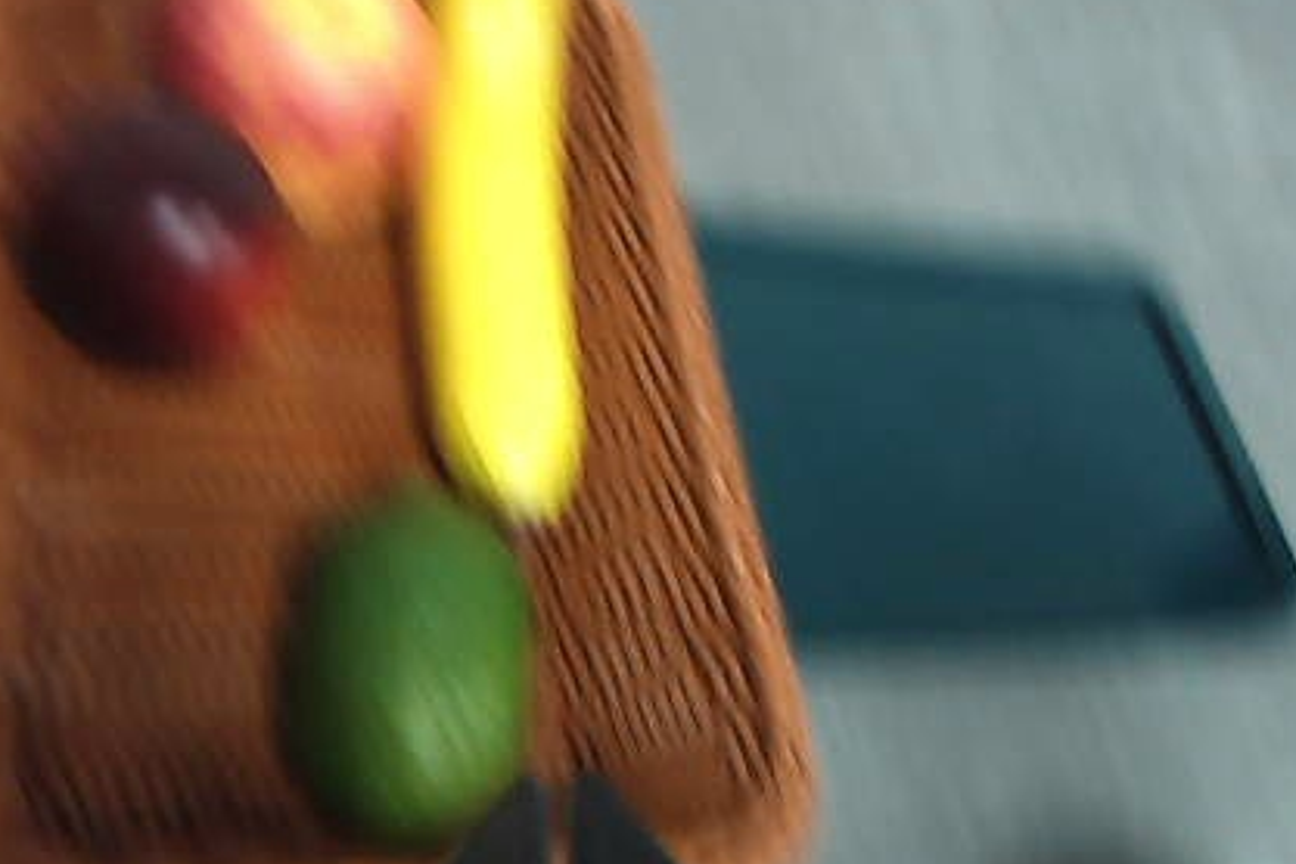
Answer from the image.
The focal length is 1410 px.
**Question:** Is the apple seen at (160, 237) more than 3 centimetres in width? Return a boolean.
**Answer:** true

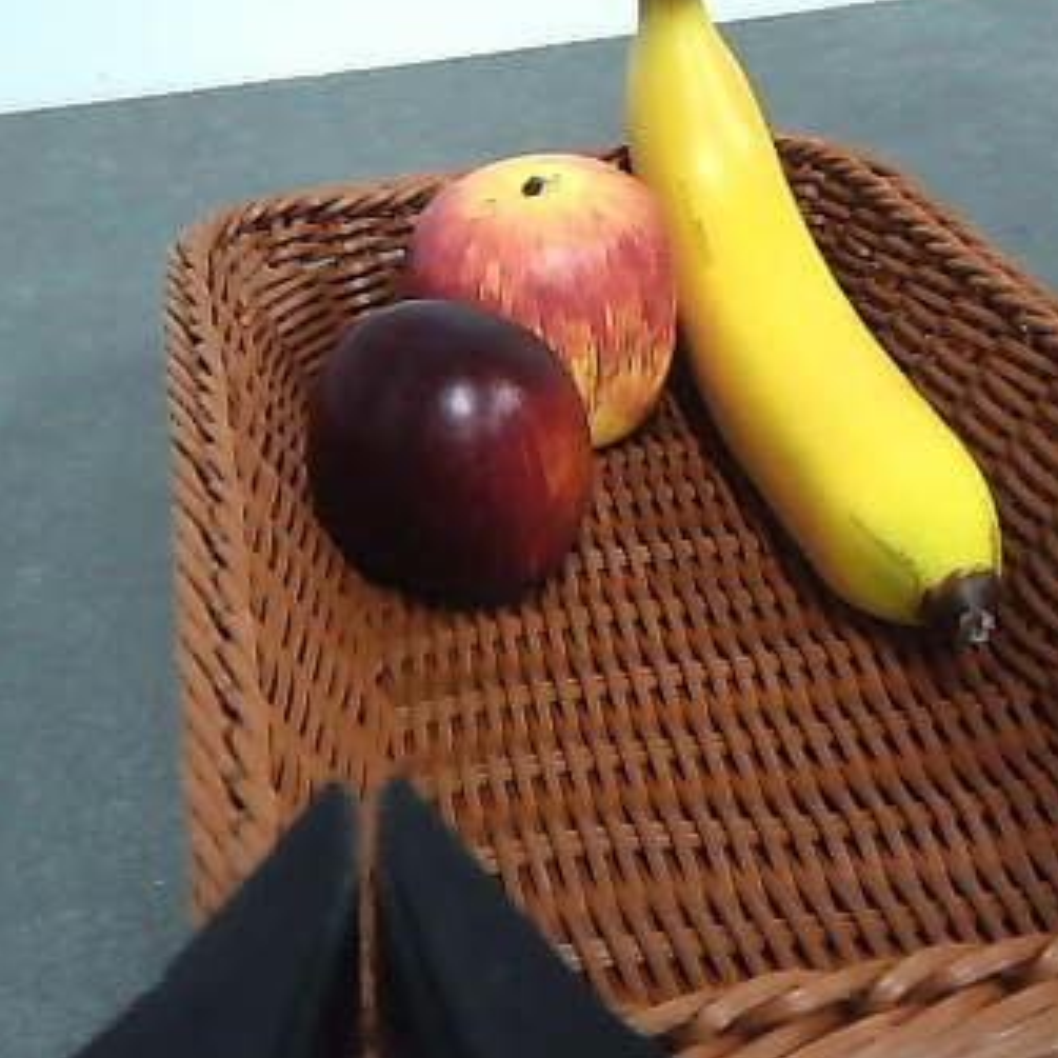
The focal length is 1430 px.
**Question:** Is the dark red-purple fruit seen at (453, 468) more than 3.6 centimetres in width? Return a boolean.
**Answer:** true

